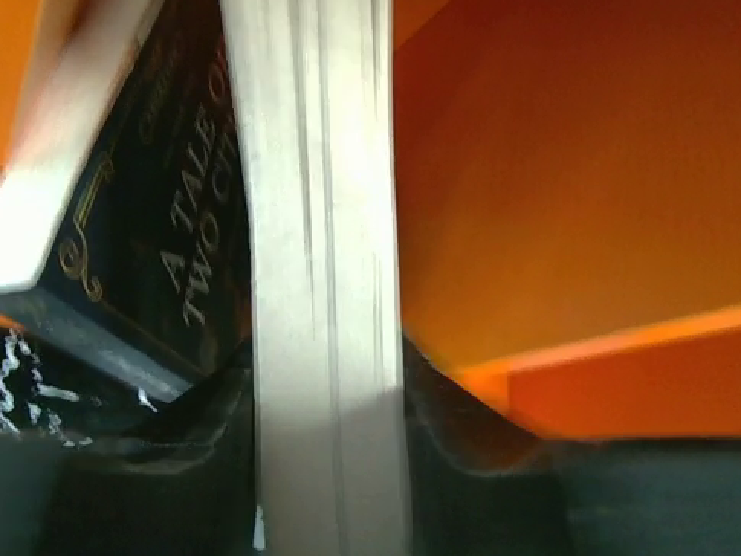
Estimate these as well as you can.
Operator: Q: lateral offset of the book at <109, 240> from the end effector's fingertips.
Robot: Left 5.5 centimeters
